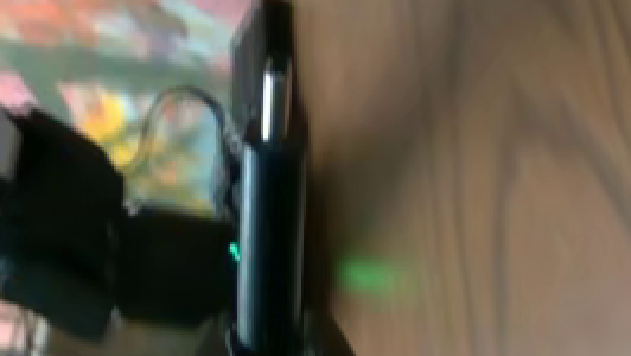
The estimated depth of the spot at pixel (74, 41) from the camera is 1040 millimetres.
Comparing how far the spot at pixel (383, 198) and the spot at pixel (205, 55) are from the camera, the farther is the spot at pixel (205, 55).
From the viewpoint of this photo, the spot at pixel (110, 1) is 983 millimetres away.
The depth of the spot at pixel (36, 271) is 336 millimetres.
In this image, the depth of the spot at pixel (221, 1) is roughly 995 millimetres.
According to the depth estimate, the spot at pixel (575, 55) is 244 millimetres from the camera.
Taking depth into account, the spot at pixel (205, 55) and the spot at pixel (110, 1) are 159 millimetres apart.
